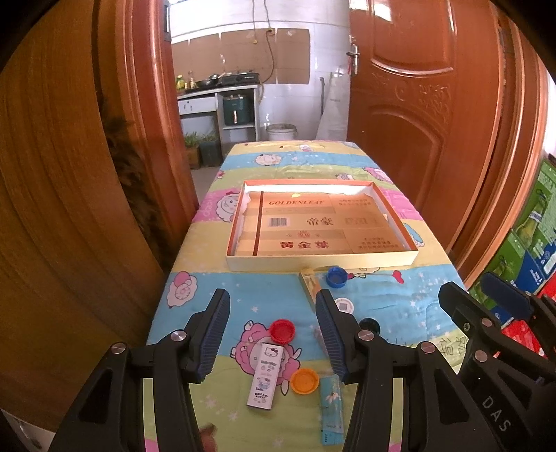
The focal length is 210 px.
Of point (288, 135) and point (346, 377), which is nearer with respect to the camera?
point (346, 377)

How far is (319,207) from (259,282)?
0.216m

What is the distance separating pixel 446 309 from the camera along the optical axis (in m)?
0.101

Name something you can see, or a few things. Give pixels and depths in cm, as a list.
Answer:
- white Hello Kitty box [264,375]: 19.7 cm
- gold box [310,282]: 28.0 cm
- shallow cardboard tray [240,262]: 30.1 cm
- pale blue box [331,410]: 16.2 cm

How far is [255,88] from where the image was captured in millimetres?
1438

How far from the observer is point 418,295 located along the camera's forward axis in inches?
10.48

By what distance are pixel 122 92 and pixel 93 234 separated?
20.2 cm

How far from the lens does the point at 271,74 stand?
172.3 centimetres

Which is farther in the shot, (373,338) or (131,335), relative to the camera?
(131,335)

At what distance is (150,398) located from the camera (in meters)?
0.165

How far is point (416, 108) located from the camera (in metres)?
0.576

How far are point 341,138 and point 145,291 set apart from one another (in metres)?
1.707

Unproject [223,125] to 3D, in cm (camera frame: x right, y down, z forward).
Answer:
(-46.6, -103.3, 174.0)

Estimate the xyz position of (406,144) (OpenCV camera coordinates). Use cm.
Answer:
(55.0, -39.0, 70.6)

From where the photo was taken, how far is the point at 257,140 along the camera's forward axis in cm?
175.7

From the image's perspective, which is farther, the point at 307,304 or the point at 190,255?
the point at 190,255

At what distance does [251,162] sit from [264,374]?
579 mm

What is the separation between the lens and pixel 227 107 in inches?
64.54
